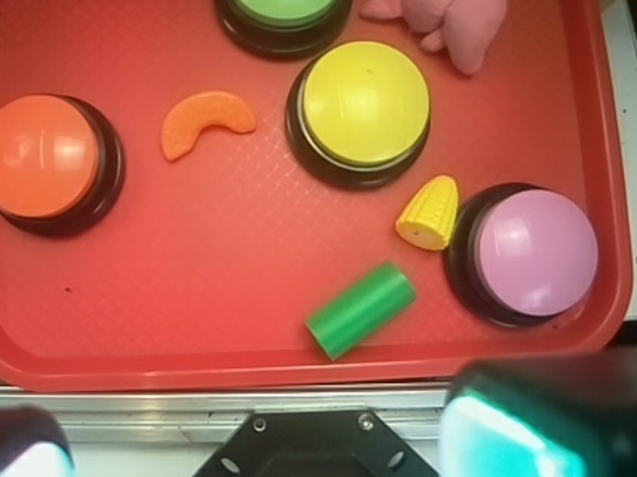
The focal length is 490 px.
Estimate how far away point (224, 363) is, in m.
0.291
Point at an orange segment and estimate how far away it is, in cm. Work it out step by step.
Location: (204, 109)
Edges: (162, 135), (246, 104)
Apparent size = √((246 − 162)² + (135 − 104)²) = 90 px
True size ≈ 5.5 cm
Distance = focal length × true size ÷ apparent size = 490 × 5.5 ÷ 90 = 29.9 cm
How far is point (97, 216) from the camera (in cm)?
29.5
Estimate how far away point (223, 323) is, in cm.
29.8
